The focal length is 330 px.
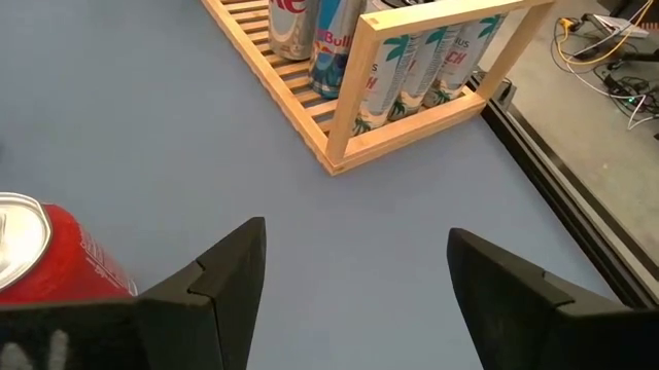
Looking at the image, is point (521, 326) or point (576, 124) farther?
point (576, 124)

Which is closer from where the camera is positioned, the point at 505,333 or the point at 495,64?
the point at 505,333

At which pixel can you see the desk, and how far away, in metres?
(154,144), 0.339 metres

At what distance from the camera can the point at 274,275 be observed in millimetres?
284

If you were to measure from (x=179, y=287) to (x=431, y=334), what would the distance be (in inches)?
10.54

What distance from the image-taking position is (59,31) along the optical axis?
410 millimetres

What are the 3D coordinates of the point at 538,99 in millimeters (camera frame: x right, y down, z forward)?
(1266, -542, 2072)

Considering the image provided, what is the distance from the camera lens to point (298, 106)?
1.262ft

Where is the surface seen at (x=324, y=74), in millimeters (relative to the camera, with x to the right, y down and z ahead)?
(-11, -133, 399)

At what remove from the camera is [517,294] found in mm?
80

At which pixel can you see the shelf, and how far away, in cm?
(413, 93), 38.1 cm

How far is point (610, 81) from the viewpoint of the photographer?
2297 millimetres

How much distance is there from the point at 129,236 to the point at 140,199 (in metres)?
0.04

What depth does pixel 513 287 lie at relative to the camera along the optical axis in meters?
0.08

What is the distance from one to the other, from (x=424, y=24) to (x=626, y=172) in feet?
7.16

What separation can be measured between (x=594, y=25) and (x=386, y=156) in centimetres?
324.1

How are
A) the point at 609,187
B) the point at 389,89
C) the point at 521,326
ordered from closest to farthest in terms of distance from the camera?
the point at 521,326
the point at 389,89
the point at 609,187

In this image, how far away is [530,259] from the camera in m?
0.34

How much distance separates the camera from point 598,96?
2.23 m
